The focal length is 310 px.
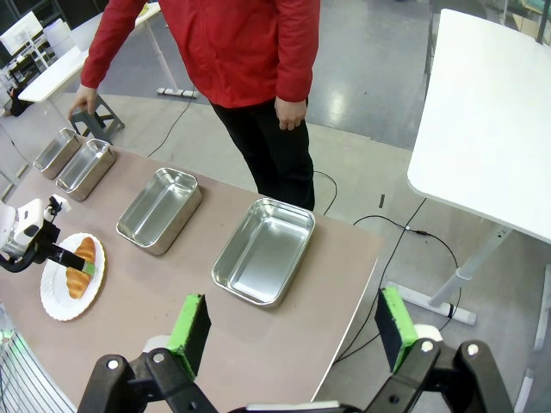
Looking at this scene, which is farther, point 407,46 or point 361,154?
point 407,46

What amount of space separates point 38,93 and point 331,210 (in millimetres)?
1908

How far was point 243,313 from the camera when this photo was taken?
0.515 metres

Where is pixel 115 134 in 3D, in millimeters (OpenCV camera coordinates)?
(-1433, -697, 2468)

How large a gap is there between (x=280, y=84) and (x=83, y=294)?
0.661m

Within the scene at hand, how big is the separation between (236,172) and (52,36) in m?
4.234

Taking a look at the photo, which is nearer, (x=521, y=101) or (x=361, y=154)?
(x=521, y=101)

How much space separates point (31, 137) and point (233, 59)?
373.7cm

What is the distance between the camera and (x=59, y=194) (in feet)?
2.602

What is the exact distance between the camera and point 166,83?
275.8 centimetres

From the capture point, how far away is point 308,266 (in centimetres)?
54.1

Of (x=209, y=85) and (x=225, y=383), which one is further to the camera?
(x=209, y=85)

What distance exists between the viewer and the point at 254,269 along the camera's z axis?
21.96 inches

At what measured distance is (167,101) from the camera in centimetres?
258.7

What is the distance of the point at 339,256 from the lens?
1.770ft

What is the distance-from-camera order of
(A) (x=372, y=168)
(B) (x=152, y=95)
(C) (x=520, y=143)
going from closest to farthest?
(C) (x=520, y=143), (A) (x=372, y=168), (B) (x=152, y=95)

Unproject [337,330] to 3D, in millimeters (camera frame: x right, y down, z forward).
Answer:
(100, 191, 471)

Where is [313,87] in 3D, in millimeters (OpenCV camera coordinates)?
(291, -969, 2263)

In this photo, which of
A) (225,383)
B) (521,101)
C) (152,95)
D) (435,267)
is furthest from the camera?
(152,95)

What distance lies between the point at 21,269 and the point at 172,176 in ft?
1.275

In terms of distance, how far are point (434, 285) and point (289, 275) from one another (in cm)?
111.6

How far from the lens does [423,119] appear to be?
2.302ft

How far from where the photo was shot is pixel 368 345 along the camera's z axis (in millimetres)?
1230
